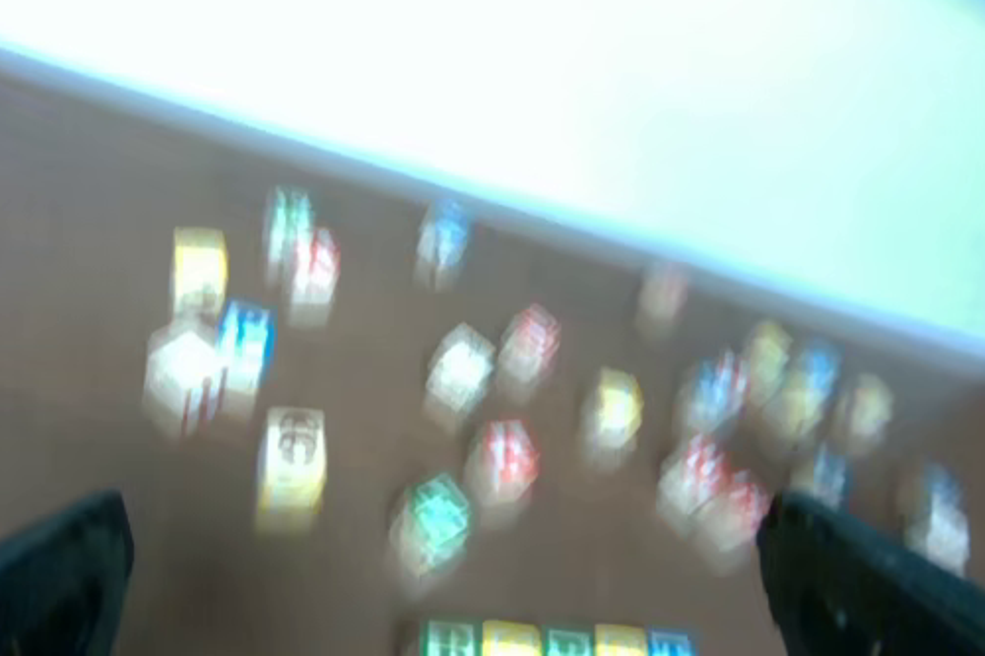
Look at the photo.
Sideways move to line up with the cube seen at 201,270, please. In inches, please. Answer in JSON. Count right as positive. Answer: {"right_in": -5.7}
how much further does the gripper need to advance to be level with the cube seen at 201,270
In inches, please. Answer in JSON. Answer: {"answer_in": 11.4}
